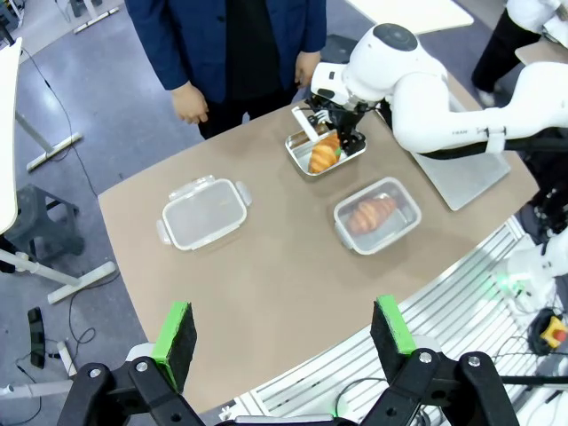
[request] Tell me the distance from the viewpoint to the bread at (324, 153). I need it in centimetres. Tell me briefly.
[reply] 76.3 cm.
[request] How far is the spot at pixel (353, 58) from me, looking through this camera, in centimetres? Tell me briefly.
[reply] Depth: 47.2 cm.
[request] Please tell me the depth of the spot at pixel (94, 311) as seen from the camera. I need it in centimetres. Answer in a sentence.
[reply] The camera is 148.9 cm from the spot at pixel (94, 311).
